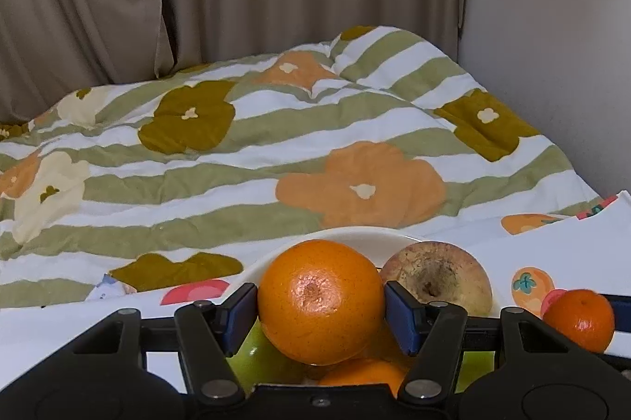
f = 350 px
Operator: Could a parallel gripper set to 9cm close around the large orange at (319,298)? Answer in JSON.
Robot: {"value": true}
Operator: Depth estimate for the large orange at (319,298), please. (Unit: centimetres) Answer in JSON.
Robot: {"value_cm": 13.0}
